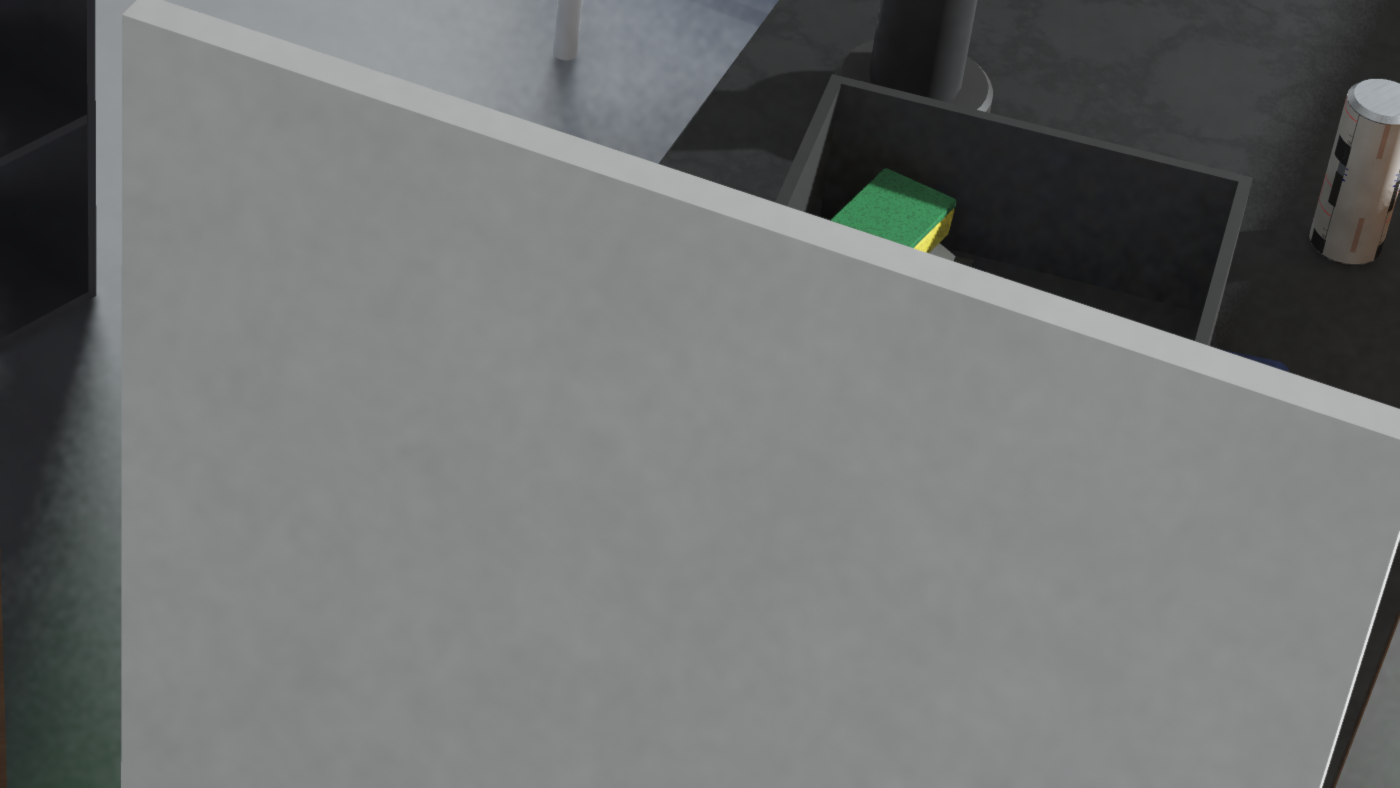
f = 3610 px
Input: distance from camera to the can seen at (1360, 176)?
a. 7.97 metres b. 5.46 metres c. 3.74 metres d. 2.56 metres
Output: d. 2.56 metres
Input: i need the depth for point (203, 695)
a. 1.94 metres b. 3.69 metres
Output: a. 1.94 metres
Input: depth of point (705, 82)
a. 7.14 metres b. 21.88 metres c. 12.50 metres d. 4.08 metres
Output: d. 4.08 metres
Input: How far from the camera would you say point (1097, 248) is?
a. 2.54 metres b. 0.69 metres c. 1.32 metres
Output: a. 2.54 metres
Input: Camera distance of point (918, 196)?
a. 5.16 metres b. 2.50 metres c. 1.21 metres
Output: b. 2.50 metres
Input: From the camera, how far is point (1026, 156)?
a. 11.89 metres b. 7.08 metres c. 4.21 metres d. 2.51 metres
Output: d. 2.51 metres
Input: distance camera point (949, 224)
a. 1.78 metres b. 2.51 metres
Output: b. 2.51 metres
